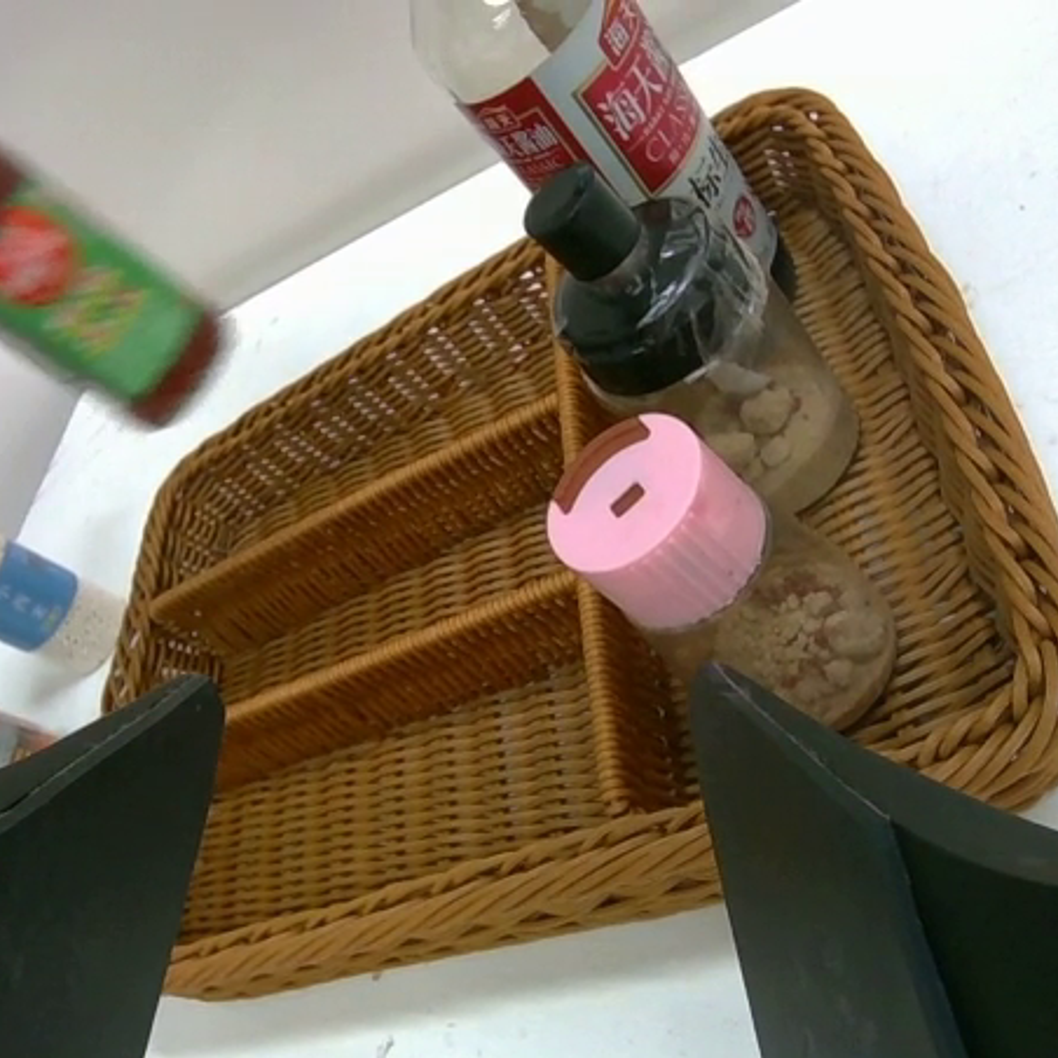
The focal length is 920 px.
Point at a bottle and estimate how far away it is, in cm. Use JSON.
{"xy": [722, 579], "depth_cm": 22.6}
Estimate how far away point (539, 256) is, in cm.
40.9
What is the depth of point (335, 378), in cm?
47.0
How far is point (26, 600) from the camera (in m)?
0.561
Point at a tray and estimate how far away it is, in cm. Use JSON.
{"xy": [530, 808], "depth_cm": 33.8}
